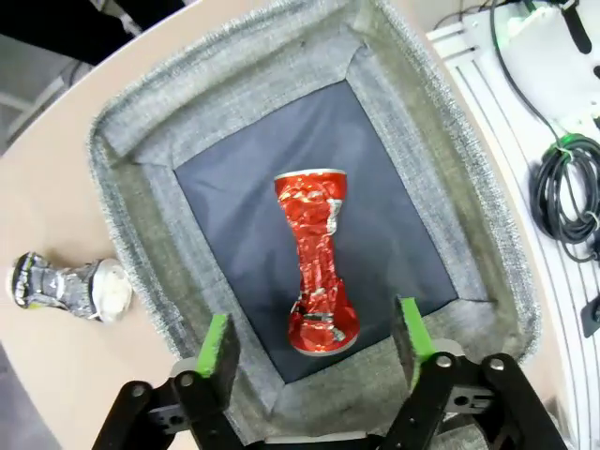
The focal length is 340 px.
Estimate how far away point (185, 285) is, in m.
0.25
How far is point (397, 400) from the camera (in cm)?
23.9
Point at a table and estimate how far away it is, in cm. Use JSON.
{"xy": [56, 168], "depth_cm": 28.3}
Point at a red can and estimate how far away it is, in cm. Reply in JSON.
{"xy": [317, 272], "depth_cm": 21.9}
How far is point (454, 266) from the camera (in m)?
0.25
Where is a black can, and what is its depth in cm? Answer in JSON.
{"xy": [61, 286], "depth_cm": 24.3}
